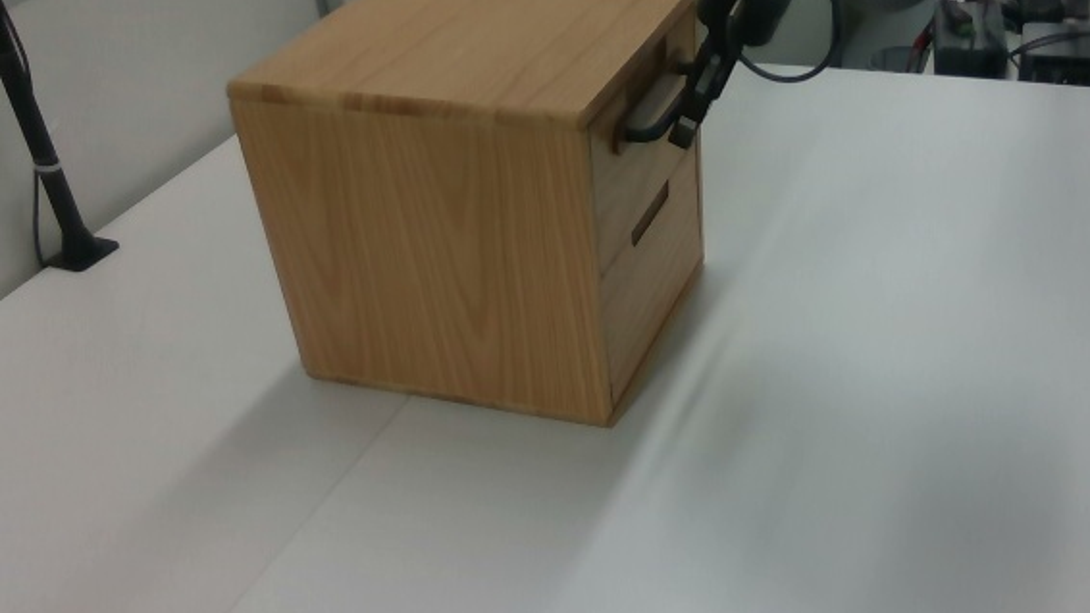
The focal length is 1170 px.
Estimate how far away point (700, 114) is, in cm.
106.3
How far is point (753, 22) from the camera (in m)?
0.999
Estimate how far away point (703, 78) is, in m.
1.023
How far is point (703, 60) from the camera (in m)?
1.025
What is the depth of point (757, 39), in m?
1.015
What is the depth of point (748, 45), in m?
1.016
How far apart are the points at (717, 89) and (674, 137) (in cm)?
7.3
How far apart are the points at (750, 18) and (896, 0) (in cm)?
16.6
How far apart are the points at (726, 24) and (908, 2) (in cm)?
18.5
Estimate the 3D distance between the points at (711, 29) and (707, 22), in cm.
0.7
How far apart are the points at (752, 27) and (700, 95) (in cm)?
7.1
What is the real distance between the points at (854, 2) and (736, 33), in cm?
14.4
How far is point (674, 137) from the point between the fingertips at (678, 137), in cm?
0.8
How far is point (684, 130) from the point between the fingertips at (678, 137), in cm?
2.3
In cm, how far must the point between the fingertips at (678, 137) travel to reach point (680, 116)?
3.3
